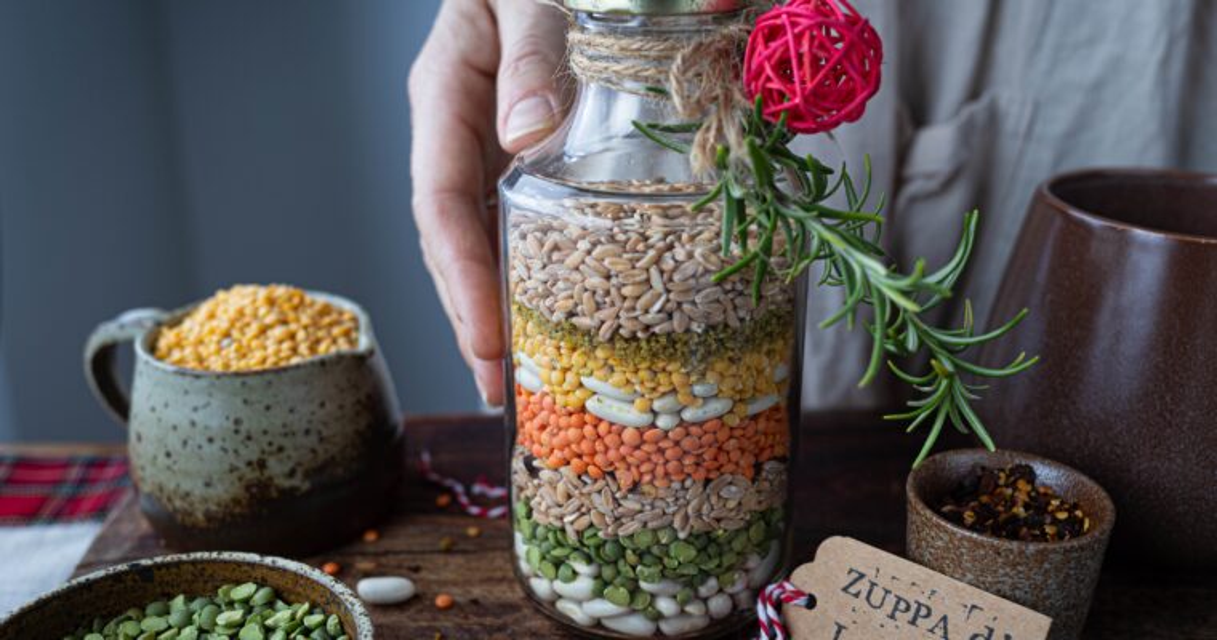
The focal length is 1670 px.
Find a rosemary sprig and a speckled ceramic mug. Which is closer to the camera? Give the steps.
Rosemary sprig: at (849, 264), depth ≈ 48.5 cm
Speckled ceramic mug: at (255, 442), depth ≈ 60.8 cm
Compare the depths: 48.5 < 60.8
Closer: rosemary sprig
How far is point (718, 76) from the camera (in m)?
0.51
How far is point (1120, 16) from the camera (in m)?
0.69
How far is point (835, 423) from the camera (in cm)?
72.9
